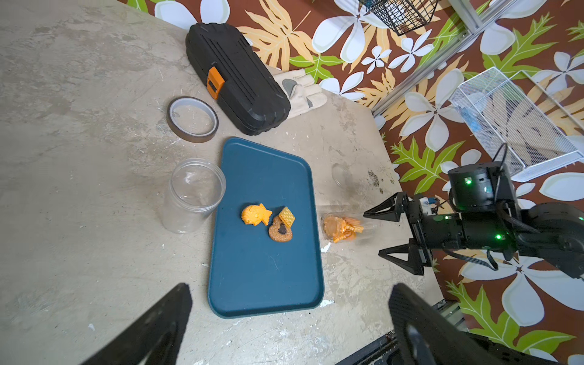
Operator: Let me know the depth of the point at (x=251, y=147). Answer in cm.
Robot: 45.2 centimetres.
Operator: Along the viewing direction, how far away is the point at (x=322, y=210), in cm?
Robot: 50.1 centimetres.
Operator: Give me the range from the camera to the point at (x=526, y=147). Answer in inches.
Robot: 21.7 inches.
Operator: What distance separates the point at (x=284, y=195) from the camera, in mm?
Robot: 453 millimetres.
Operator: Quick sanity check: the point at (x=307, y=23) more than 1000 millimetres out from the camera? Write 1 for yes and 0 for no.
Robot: 0
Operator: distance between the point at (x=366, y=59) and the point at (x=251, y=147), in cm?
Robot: 53.0 centimetres.
